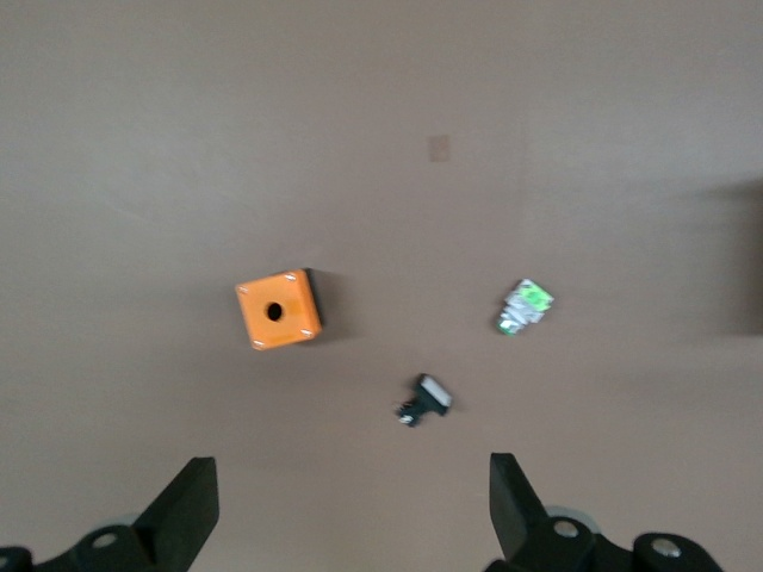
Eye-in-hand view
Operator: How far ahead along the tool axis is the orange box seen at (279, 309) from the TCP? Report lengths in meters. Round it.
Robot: 0.36 m.
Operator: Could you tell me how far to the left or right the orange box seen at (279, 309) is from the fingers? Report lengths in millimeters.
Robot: 111 mm left.
